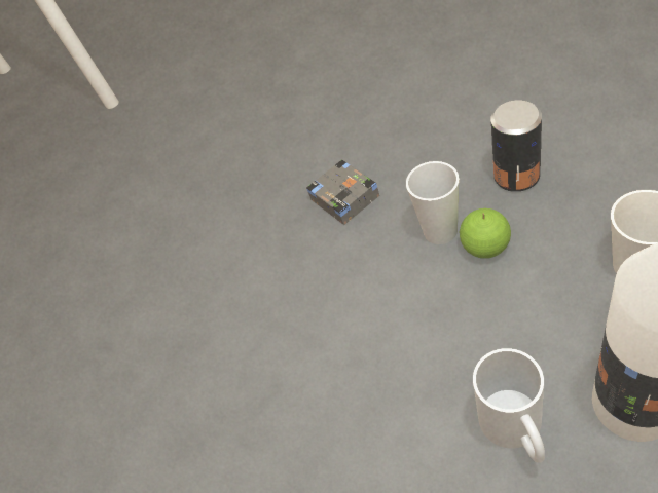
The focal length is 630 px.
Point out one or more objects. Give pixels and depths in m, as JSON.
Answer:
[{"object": "can", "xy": [516, 145], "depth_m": 0.830}, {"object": "box", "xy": [342, 191], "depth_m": 0.949}, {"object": "cup", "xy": [641, 222], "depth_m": 0.770}]

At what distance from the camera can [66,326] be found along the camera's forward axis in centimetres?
96.0

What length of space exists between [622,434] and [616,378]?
0.11m

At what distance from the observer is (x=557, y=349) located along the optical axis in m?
0.75

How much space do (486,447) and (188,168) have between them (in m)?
0.69

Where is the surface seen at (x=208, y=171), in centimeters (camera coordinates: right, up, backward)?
(-20.9, 13.1, -109.8)

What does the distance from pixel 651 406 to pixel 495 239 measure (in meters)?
0.28

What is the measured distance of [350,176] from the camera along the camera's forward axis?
3.165ft

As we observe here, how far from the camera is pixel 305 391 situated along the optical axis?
79.7cm

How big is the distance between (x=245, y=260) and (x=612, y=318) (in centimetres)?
55.5

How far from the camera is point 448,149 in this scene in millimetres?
991

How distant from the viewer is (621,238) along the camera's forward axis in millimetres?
716

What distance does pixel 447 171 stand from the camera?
0.83 m

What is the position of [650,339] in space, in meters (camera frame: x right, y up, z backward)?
(0.262, -0.076, -0.506)

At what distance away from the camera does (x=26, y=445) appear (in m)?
0.85
